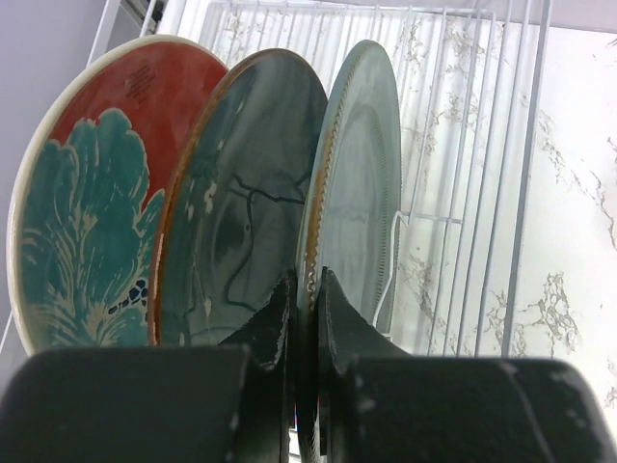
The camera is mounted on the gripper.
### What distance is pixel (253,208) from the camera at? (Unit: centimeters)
~17.4 centimetres

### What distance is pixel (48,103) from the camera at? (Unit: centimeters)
~36.7 centimetres

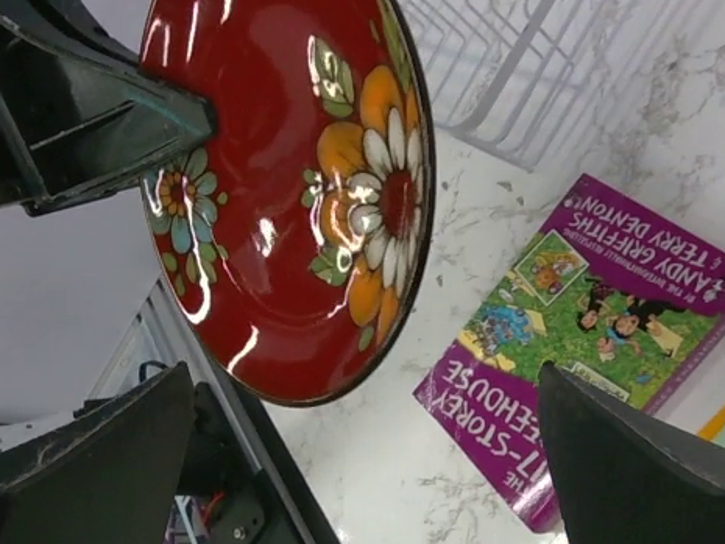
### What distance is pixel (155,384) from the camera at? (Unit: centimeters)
~12.7 centimetres

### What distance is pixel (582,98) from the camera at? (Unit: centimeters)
~45.4 centimetres

